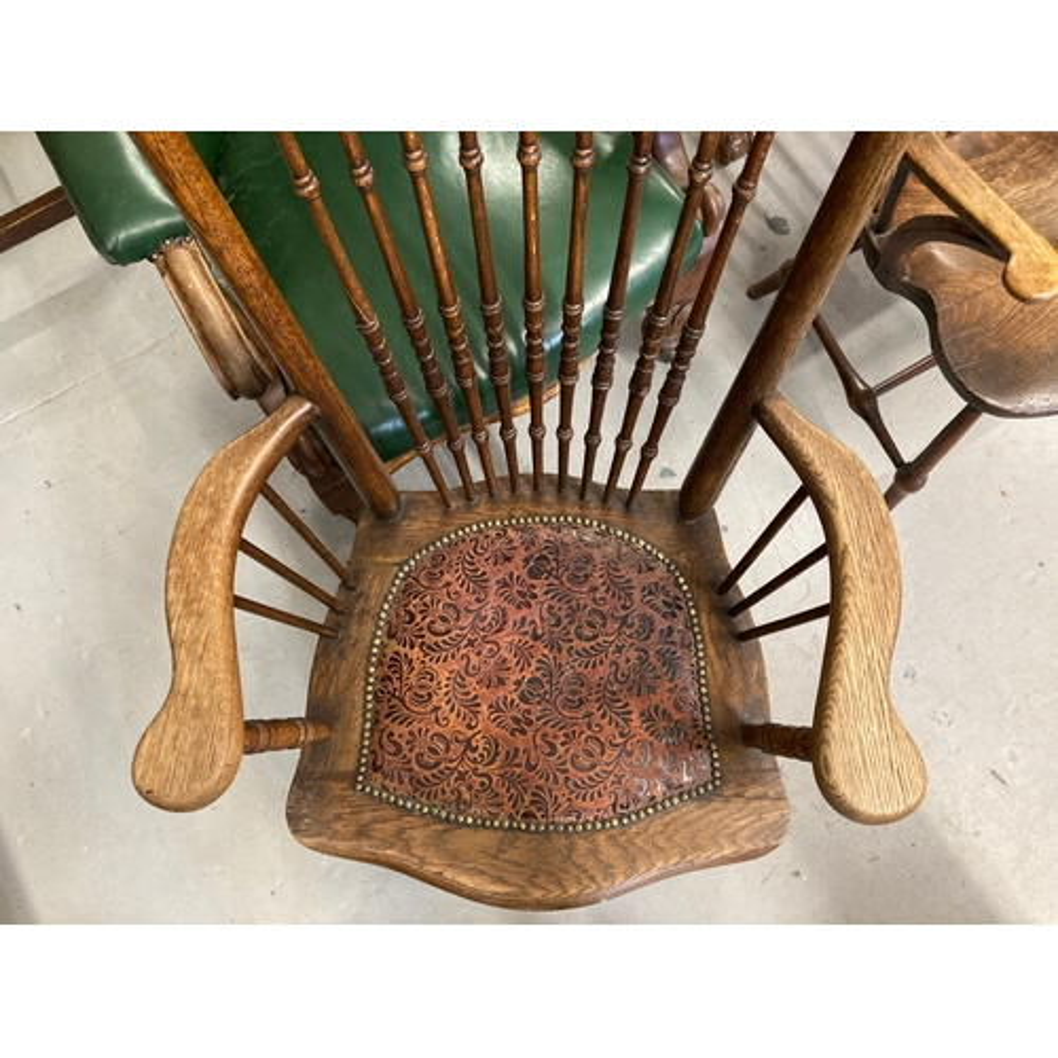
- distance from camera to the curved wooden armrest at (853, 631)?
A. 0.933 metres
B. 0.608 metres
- A
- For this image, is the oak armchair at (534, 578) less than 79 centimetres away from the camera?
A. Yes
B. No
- B
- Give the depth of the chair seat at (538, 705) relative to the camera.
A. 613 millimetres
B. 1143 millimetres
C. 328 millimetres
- B
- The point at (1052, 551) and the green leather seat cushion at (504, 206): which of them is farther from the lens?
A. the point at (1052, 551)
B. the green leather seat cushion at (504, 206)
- A
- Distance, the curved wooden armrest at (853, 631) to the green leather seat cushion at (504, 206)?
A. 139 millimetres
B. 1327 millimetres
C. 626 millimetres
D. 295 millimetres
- C
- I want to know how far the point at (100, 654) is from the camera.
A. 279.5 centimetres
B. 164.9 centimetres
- B
